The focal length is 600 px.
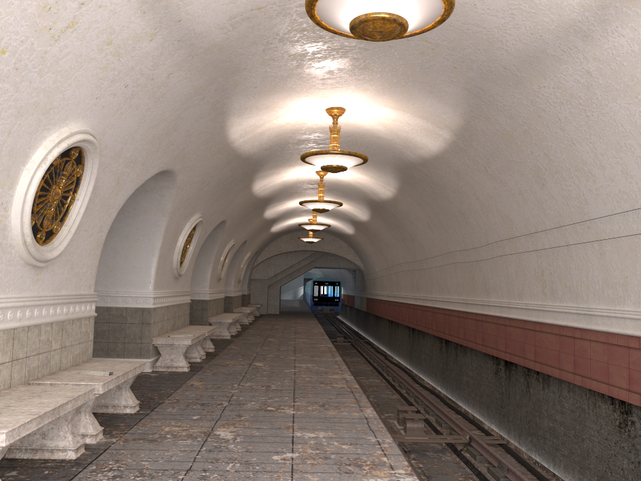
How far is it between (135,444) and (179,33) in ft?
11.5

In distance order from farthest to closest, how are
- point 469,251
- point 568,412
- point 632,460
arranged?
1. point 469,251
2. point 568,412
3. point 632,460

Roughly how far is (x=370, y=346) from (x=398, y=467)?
20859 millimetres

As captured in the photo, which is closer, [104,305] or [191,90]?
[191,90]

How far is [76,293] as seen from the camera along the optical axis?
6050mm

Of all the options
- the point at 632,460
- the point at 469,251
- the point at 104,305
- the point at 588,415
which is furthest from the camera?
the point at 469,251

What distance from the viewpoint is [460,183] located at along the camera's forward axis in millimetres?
9829

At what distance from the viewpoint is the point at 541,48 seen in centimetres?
540

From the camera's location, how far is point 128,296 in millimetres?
9300

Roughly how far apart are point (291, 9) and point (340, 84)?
7.62ft

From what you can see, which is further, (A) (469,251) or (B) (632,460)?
(A) (469,251)

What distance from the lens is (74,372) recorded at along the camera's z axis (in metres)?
5.62

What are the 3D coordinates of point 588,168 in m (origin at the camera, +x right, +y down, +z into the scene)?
(2.75, -0.74, 6.22)

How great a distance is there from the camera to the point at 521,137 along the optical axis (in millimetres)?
7047

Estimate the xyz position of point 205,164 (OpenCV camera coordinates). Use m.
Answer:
(-1.74, -1.15, 9.12)

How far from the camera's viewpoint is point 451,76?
6.85m

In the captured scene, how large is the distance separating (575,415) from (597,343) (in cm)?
120

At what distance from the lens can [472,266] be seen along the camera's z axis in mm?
11332

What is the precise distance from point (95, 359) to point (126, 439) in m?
4.37

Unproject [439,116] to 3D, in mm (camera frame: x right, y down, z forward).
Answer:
(1606, -1665, 8147)

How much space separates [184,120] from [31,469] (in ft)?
13.3

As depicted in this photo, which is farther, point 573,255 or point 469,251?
point 469,251

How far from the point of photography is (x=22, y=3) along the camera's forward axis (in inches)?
137
